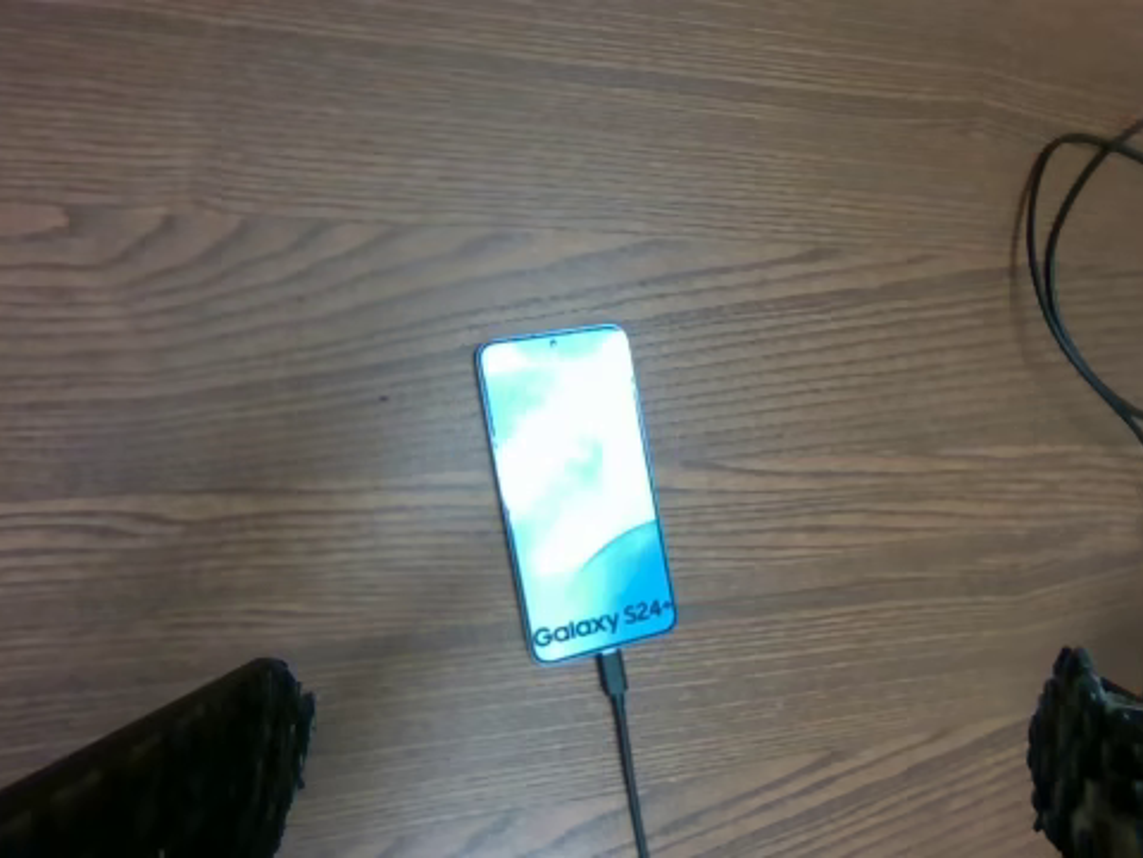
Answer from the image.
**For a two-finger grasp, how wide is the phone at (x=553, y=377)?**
7.4 cm

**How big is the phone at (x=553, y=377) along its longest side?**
15.6 cm

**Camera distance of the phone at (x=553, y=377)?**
37.9 cm

